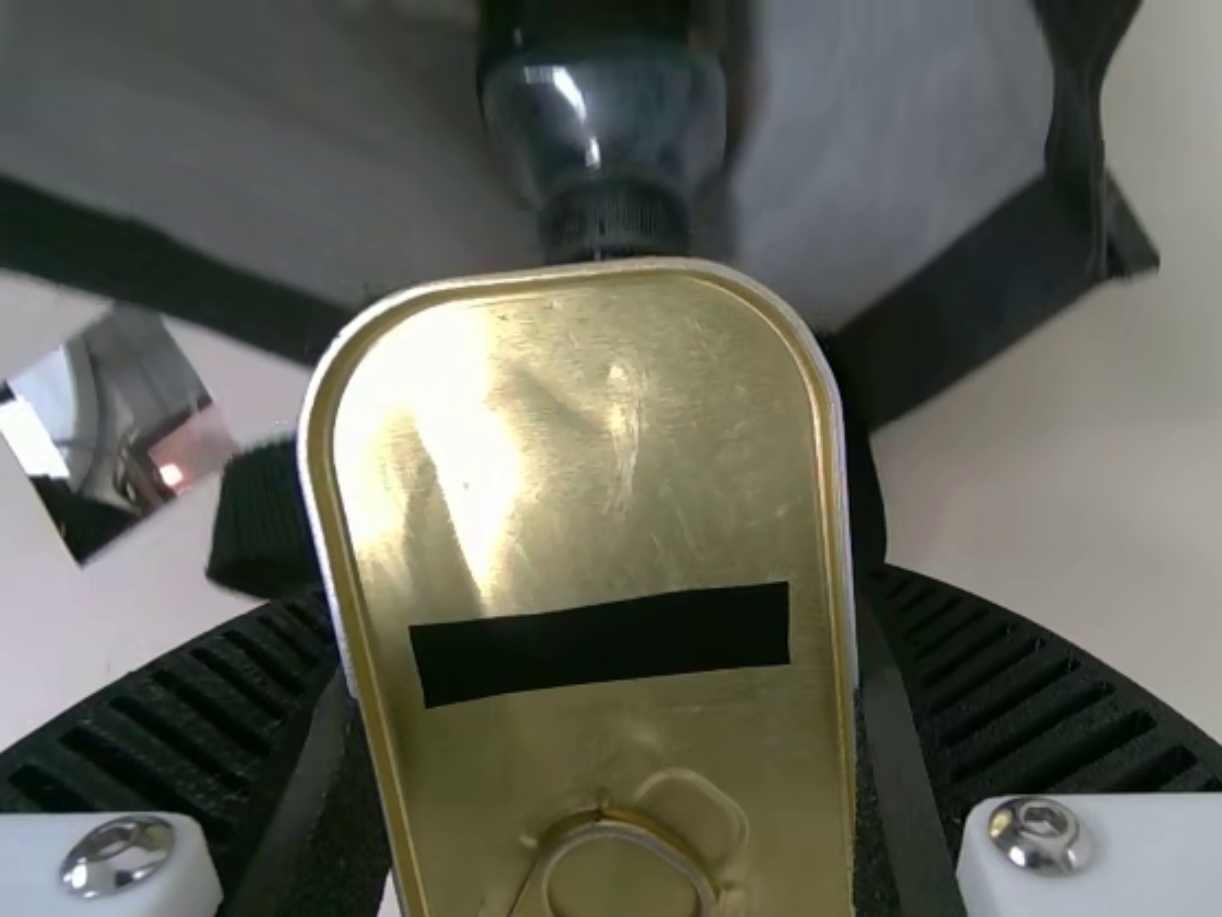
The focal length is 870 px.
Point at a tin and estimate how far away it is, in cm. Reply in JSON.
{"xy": [571, 470], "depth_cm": 9.1}
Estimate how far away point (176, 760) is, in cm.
7.8
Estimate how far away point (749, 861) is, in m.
0.10
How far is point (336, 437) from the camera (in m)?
0.09
